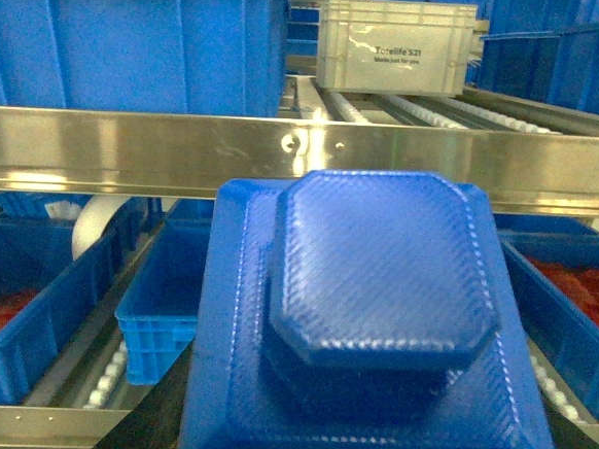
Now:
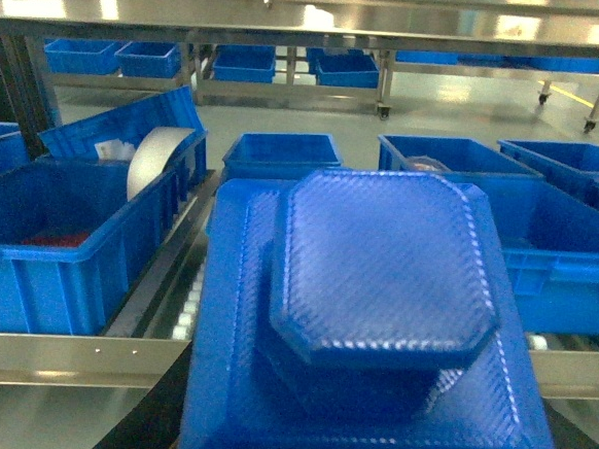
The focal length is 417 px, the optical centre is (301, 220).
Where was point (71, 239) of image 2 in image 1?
[14, 299]
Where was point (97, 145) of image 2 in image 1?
[47, 206]
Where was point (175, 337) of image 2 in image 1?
[91, 401]
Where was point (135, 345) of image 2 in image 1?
[52, 413]
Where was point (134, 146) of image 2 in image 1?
[80, 207]
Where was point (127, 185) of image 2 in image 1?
[71, 245]
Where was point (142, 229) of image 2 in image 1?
[75, 295]
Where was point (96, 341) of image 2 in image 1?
[16, 410]
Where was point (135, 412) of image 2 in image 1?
on the gripper
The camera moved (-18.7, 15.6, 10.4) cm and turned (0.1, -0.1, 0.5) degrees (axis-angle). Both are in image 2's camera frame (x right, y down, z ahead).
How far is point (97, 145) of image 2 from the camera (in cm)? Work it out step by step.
In image 1: (47, 206)
Lens distortion: small
Without the rotation = (47, 206) rotated by (-0.1, 0.1, -0.5) degrees = (48, 209)
Disparity in y = 209 - 145 = 64 px
Pixels from centre = 209 - 220 = -11 px
Depth = (focal length · move down - pixels from centre · move ahead) / disparity = (417 · 15.6 - (-11) · 10.4) / 64 = (6505.2 - (-114.4)) / 64 = 6619.6 / 64 = 103.4 cm
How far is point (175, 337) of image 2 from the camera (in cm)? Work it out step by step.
In image 1: (91, 401)
Lens distortion: small
Without the rotation = (91, 401) rotated by (-0.1, 0.1, -0.5) degrees = (93, 404)
Disparity in x = 93 - 175 = -82 px
Pixels from centre = 93 - 301 = -208 px
Depth = (focal length · move right - pixels from centre · move ahead) / disparity = (417 · (-18.7) - (-208) · 10.4) / (-82) = (-7797.9 - (-2163.2)) / (-82) = -5634.7 / (-82) = 68.7 cm
